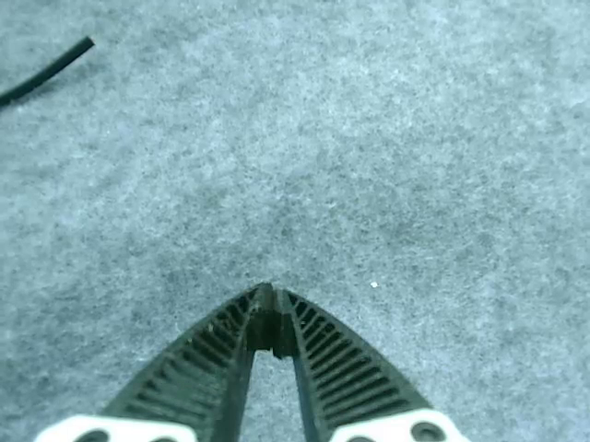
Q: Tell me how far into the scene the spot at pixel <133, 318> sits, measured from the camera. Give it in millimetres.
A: Its depth is about 140 millimetres.
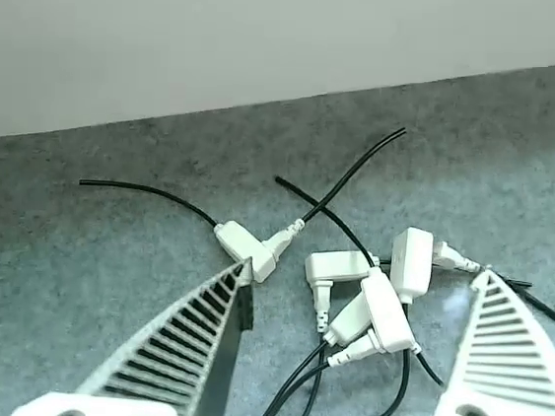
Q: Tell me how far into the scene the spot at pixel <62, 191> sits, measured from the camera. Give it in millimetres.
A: Its depth is about 388 millimetres.
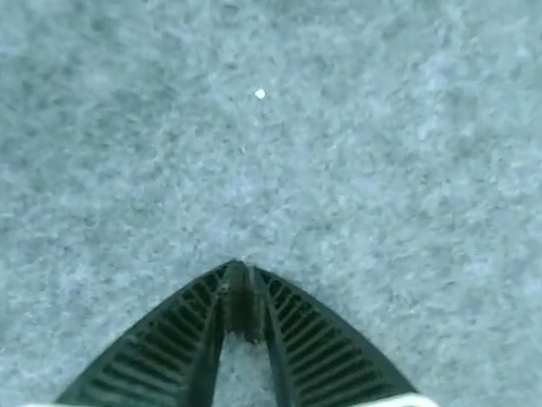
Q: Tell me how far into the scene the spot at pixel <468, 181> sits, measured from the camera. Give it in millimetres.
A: Its depth is about 133 millimetres.
